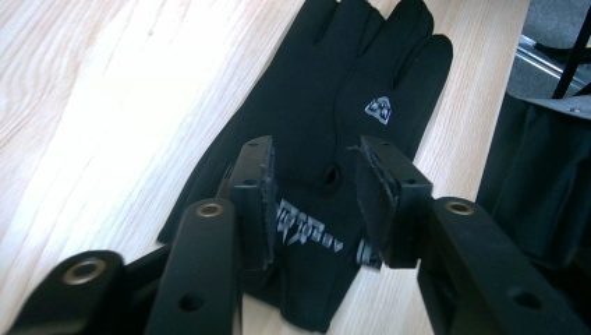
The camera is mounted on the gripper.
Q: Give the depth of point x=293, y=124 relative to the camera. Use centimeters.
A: 17.4 centimeters
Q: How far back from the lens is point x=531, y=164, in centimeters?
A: 23.3 centimeters
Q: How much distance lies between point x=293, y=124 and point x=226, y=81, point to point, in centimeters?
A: 5.5 centimeters
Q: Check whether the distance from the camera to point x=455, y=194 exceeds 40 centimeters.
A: No
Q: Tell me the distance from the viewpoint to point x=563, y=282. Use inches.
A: 7.5 inches
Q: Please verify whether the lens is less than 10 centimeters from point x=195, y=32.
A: No
